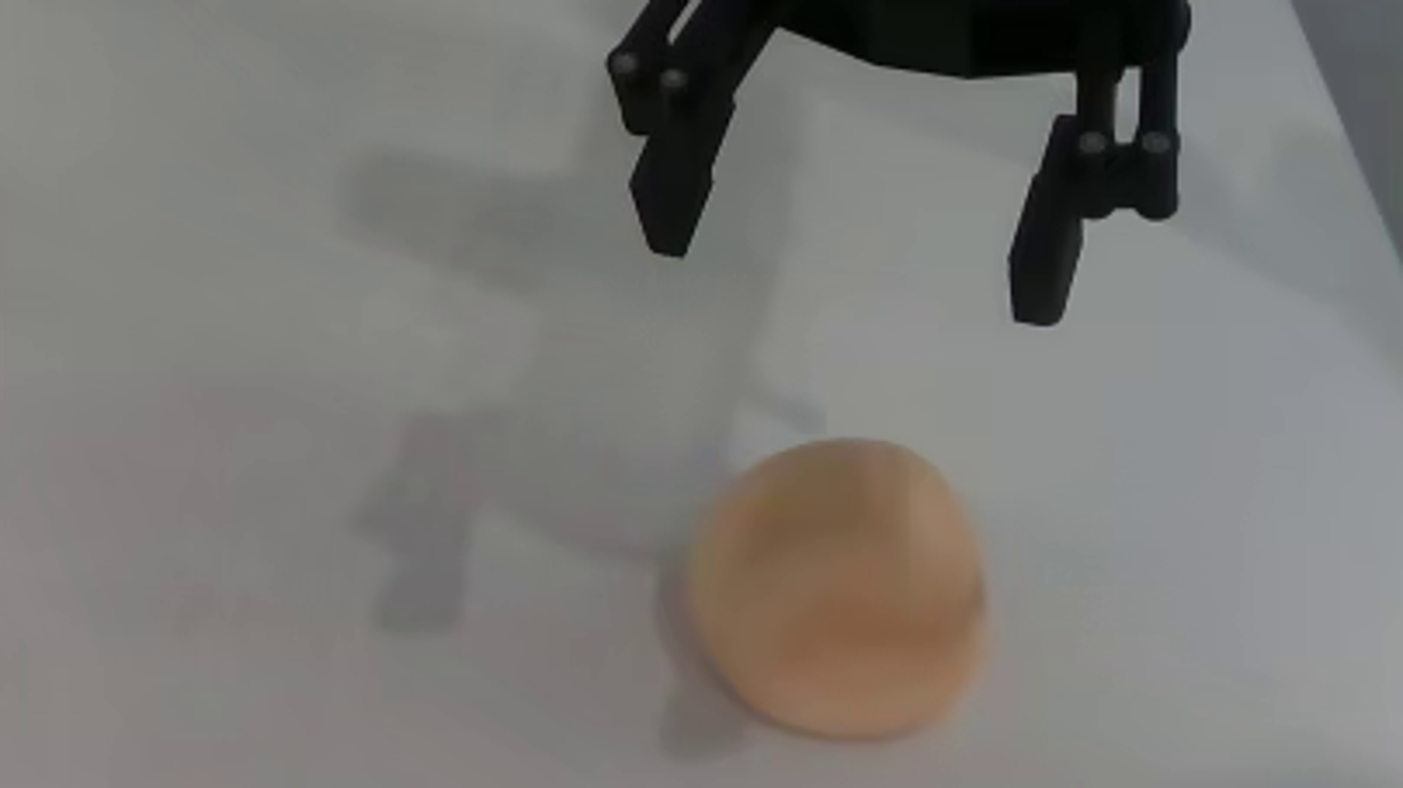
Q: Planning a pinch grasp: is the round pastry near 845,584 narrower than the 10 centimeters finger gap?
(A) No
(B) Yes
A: (B)
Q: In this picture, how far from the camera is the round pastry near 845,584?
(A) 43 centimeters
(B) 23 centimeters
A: (A)
